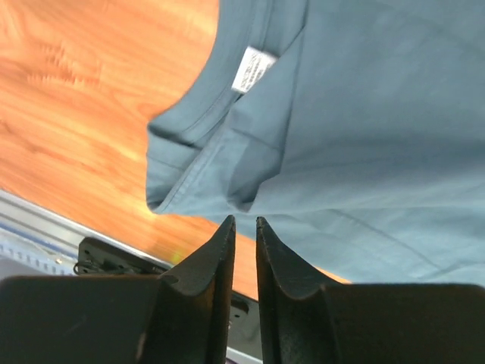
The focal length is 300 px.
A card covers exactly one half of the image, right or left. Which half must it be if the part of the shirt at <364, 136> is hidden?

right

A puck slides from the shirt at <364, 136> horizontally toward the right border of the image. Will it go over the image's central vertical line?

no

